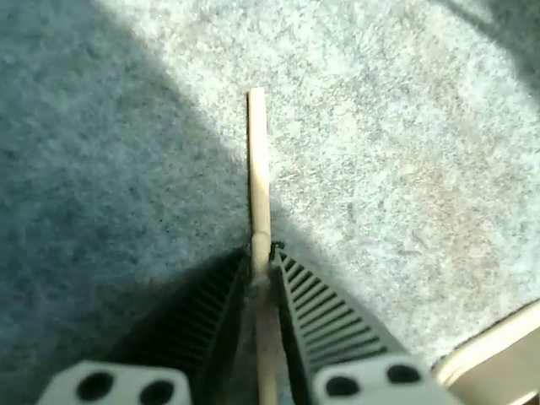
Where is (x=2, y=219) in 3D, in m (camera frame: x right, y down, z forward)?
(-0.074, 0.005, 0.106)

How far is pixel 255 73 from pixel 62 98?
0.174 ft

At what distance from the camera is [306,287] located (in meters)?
0.10

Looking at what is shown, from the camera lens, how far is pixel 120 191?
0.365 feet

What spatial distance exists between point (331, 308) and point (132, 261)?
0.06 m

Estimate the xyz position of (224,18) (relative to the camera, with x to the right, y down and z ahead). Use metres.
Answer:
(-0.013, -0.052, 0.108)

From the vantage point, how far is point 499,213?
144 mm

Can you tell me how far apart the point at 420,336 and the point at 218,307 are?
3.54 inches

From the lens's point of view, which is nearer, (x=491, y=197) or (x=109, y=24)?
(x=109, y=24)

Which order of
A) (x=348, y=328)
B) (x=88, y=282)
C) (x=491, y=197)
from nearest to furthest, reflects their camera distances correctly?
(x=348, y=328), (x=88, y=282), (x=491, y=197)

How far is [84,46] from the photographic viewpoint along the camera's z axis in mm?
101

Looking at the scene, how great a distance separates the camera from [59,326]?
0.383 ft

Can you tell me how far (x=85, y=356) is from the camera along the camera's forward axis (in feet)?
0.40

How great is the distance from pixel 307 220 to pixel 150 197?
5.0 centimetres

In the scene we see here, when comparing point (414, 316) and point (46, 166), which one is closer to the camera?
point (46, 166)

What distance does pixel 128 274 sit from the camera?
118 millimetres

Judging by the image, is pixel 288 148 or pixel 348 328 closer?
pixel 348 328

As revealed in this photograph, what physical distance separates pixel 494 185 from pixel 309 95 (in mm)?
78

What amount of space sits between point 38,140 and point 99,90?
0.070 feet

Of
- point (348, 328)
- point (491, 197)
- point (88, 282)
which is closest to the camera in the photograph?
point (348, 328)

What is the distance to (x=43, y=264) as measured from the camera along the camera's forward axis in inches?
4.38

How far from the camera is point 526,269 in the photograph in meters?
0.15

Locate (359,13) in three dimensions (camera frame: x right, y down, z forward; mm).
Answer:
(27, -57, 115)
